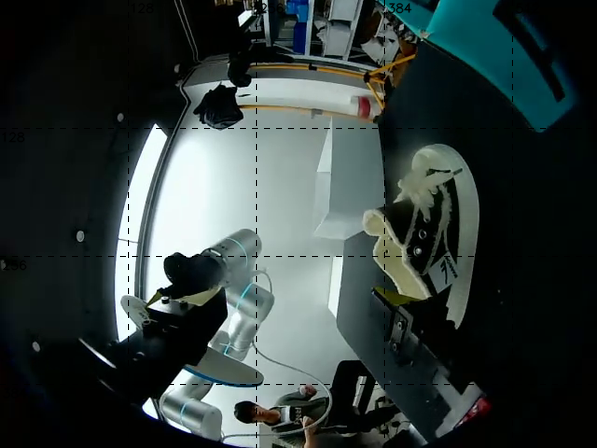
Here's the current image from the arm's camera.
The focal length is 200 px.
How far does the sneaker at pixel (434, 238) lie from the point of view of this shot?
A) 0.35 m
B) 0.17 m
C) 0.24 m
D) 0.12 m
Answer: B
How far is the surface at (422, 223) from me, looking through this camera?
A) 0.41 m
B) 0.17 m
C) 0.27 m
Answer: B
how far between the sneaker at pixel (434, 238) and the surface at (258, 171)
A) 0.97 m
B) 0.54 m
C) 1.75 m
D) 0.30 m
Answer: C
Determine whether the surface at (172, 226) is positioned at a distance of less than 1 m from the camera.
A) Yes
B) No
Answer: B
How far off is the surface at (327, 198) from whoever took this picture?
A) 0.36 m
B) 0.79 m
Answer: B
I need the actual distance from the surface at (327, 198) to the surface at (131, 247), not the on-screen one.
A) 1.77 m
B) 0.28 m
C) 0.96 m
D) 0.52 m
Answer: A
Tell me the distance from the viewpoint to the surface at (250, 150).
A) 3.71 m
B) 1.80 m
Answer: B
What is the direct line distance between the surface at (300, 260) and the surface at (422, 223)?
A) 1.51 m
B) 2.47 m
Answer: A
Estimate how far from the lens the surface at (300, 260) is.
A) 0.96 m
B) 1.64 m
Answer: B
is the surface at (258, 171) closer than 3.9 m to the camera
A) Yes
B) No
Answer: A
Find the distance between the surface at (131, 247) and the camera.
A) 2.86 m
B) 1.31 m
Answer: B
